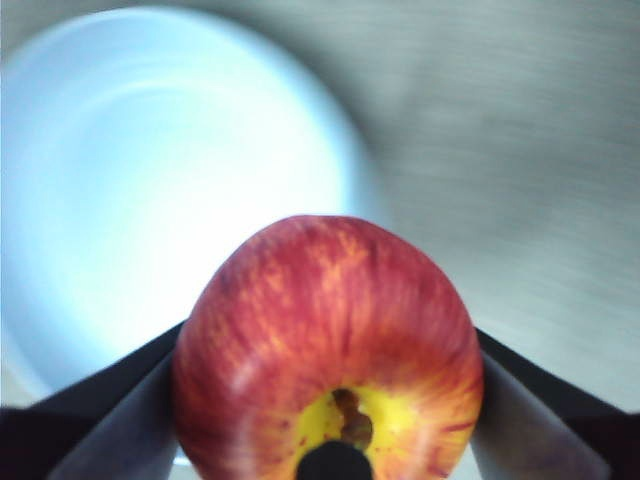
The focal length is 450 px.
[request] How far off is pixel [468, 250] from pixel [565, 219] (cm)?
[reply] 4.0 cm
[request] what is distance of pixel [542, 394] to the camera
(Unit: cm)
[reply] 8.7 cm
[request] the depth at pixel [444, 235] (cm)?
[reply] 19.6 cm
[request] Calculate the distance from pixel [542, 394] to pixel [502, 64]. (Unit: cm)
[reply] 13.9 cm
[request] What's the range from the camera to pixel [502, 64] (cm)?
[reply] 18.1 cm
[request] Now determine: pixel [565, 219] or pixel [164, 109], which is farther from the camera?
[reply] Pixel [164, 109]
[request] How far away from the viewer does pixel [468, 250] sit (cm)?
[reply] 19.5 cm
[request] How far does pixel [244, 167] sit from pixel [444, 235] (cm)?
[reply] 9.5 cm
